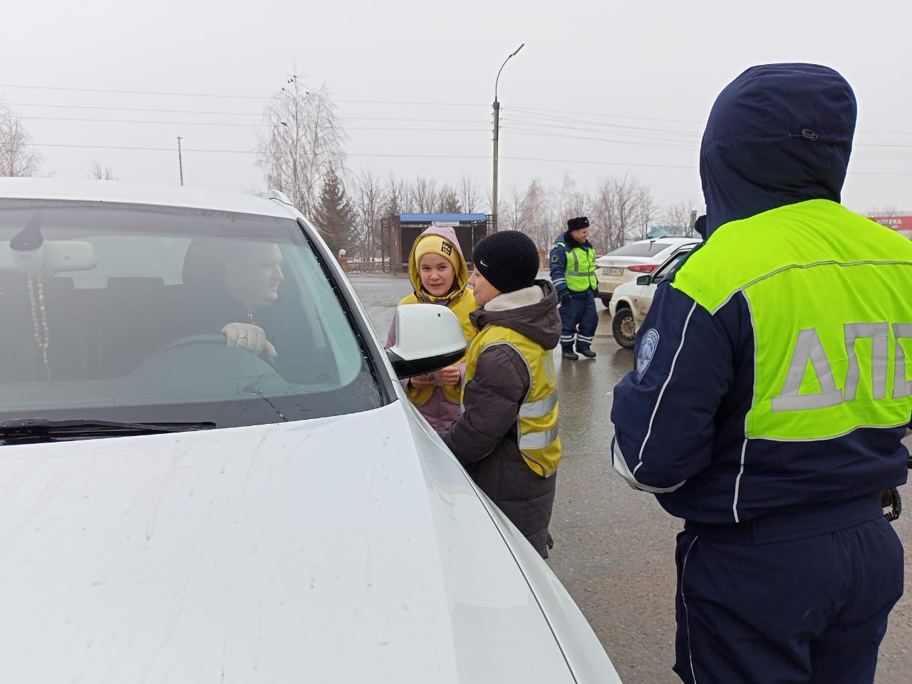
Q1. The boy in black knit hat seen at <511, 387> nearer to the lens than the girl in yellow hood?
A1. yes

Q2. Distance of the black knit hat seen at <507, 260> from camera < 7 m?
A2. yes

Q3. How far off is the boy in black knit hat seen at <511, 387> from the black knit hat seen at <507, 260>, in m? Round it.
A3. 0.4 m

Q4. Say which is nearer to the lens: the point at <799, 382> or the point at <519, 445>.
A4. the point at <799, 382>

Q5. Say the depth of the point at <784, 346>. I need it in m. Round it.
A5. 2.3 m

Q6. what's the real distance the point at <519, 445> to the girl in yellow hood seen at <450, 293>
I need it in m. Round it.
A6. 0.8 m

Q7. From this vantage point, how far off is the point at <28, 536>, in m? Round it.
A7. 2.2 m

